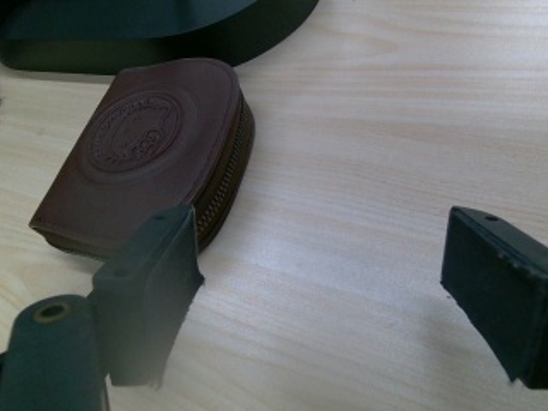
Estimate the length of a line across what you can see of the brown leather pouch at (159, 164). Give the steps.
Actual span ≈ 10.6 cm
Edge pixels: (105, 258), (219, 62)
Span in pixels = √((219 − 105)² + (258 − 62)²) = 227 px
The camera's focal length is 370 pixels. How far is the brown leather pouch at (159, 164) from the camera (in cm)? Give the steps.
Distance from the camera = focal length × actual span ÷ span in pixels = 370 × 10.6 ÷ 227 = 17.3 cm
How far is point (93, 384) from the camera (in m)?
0.048
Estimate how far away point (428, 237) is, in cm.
14.3
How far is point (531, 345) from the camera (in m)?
0.068
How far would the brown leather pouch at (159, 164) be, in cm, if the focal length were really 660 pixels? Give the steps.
Distance from the camera = focal length × actual span ÷ span in pixels = 660 × 10.6 ÷ 227 = 30.8 cm
